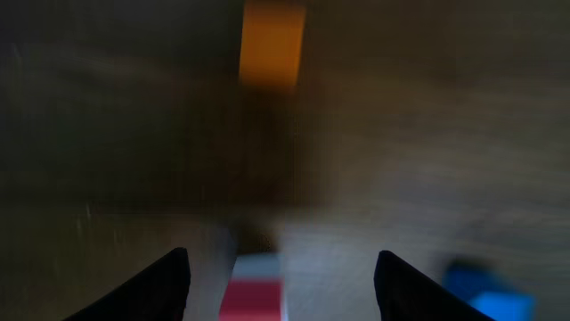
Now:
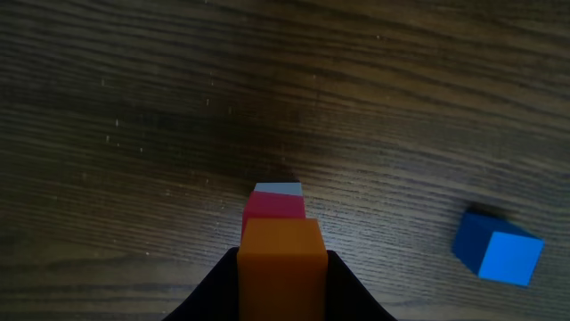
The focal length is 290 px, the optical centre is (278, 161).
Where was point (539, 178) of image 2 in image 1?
[522, 225]
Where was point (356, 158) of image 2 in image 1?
[336, 217]
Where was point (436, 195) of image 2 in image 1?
[421, 249]
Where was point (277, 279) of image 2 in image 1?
moved
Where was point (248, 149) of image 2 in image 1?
[223, 215]
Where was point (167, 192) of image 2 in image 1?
hidden
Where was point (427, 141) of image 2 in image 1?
[407, 195]
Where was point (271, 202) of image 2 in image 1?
[246, 283]
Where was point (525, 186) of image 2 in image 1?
[509, 234]
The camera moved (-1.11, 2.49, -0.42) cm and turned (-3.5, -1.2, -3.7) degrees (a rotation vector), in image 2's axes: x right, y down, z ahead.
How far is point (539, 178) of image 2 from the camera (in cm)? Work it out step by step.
Same point in image 1: (522, 225)
Lens distortion: small
Without the rotation = (522, 225) rotated by (3.5, 1.2, 3.7) degrees = (525, 223)
Disparity in y = 223 - 178 = 45 px
Pixels from centre = 223 - 161 = 62 px
Depth = (focal length * move down - pixels from centre * move ahead) / disparity = (290 * 2.49 - 62 * (-0.42)) / 45 = (722.1 - (-26.04)) / 45 = 748.14 / 45 = 16.6 cm
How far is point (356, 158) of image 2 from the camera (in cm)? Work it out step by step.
Same point in image 1: (336, 217)
Lens distortion: small
Without the rotation = (336, 217) rotated by (3.5, 1.2, 3.7) degrees = (339, 203)
Disparity in y = 203 - 158 = 45 px
Pixels from centre = 203 - 161 = 42 px
Depth = (focal length * move down - pixels from centre * move ahead) / disparity = (290 * 2.49 - 42 * (-0.42)) / 45 = (722.1 - (-17.64)) / 45 = 739.74 / 45 = 16.4 cm
